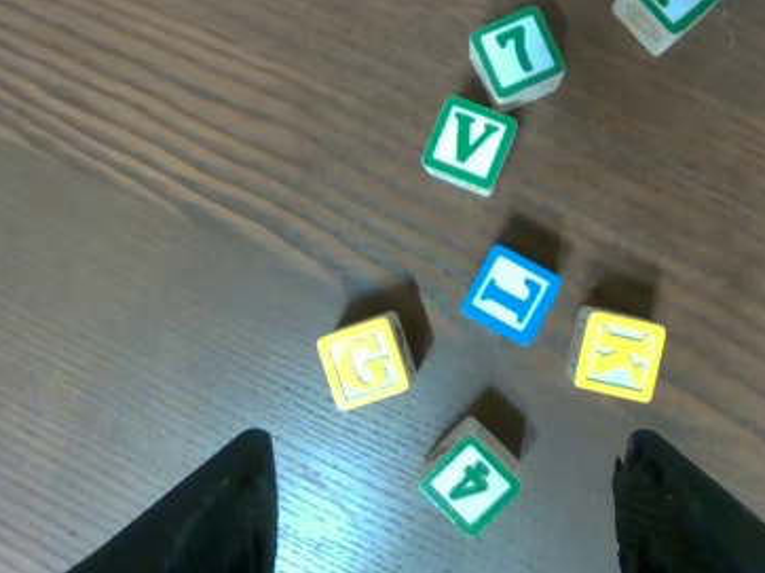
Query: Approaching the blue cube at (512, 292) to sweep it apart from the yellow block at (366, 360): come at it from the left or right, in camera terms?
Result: left
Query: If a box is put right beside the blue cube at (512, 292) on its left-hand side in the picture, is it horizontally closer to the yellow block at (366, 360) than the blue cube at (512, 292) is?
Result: yes
